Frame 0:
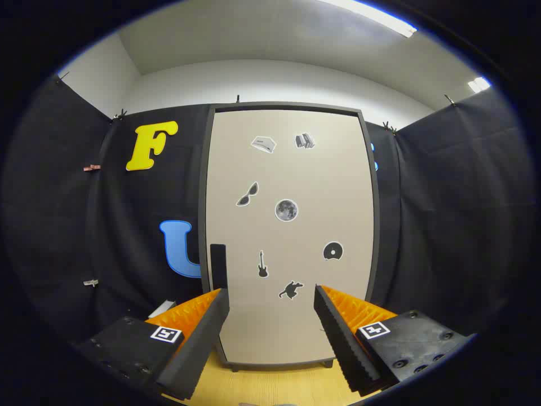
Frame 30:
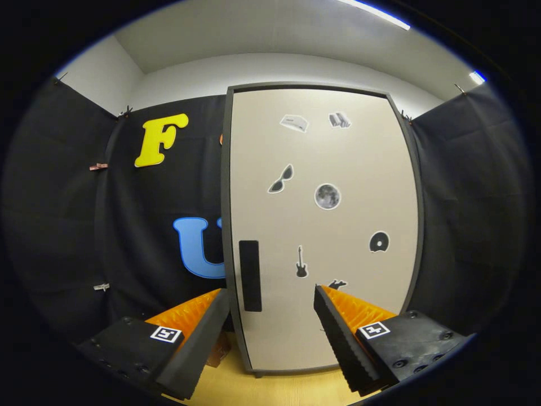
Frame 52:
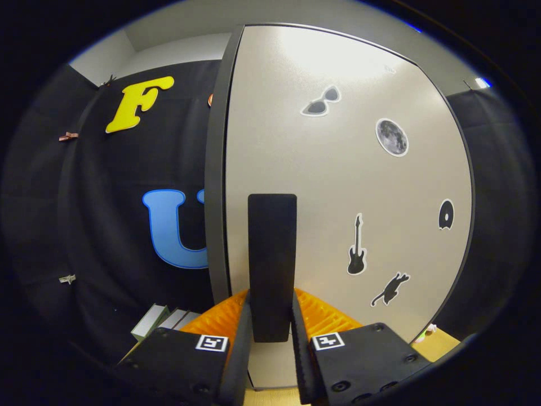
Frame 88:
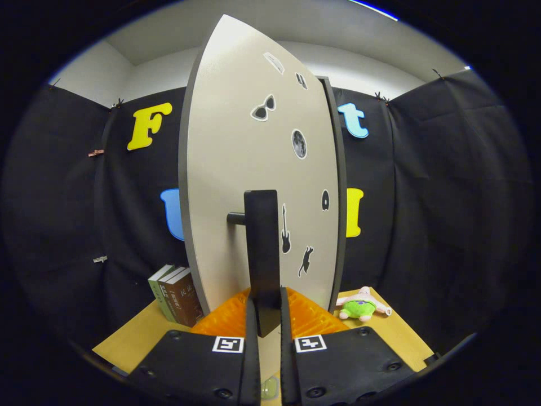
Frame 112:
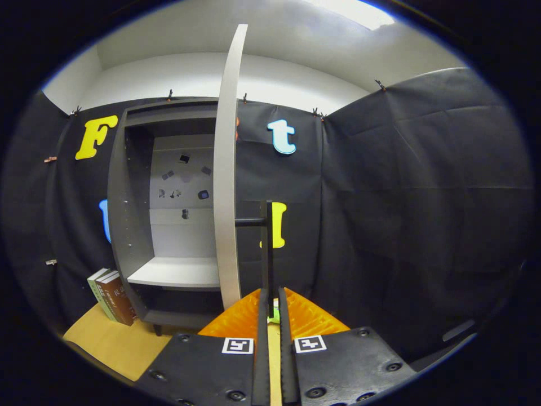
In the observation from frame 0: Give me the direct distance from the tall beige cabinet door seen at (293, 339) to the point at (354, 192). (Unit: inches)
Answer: 16.0 inches.
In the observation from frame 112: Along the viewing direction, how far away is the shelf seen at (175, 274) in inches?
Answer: 20.4 inches.
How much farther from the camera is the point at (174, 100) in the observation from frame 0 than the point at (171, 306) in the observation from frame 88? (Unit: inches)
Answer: 17.7 inches.
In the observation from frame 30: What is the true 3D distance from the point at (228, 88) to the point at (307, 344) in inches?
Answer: 26.3 inches.
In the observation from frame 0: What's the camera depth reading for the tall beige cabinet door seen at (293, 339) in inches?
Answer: 12.4 inches.
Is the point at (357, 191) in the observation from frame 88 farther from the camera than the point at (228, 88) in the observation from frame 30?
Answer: Yes.
